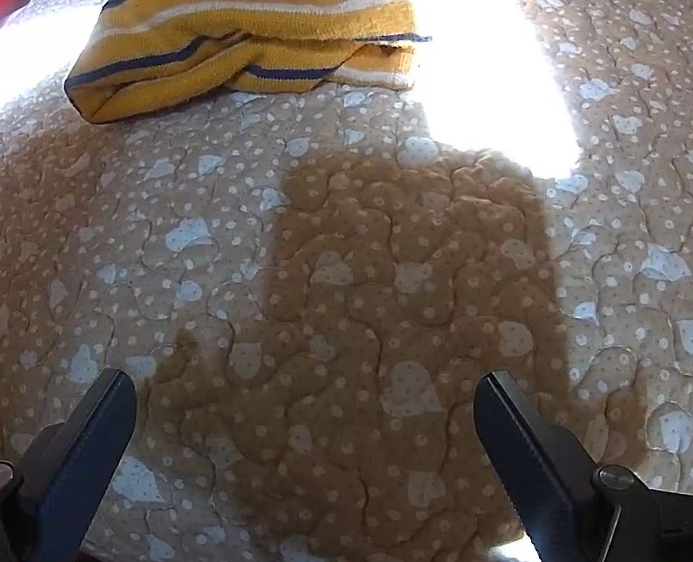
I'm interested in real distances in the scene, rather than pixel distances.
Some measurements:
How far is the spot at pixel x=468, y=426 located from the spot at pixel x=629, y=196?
The distance is about 10.6 centimeters.
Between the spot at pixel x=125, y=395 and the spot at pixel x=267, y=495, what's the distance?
Just about 5.8 centimeters.
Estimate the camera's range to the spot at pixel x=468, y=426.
13.7 centimeters or so.
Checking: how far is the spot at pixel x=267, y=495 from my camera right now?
Approximately 14.0 centimeters.
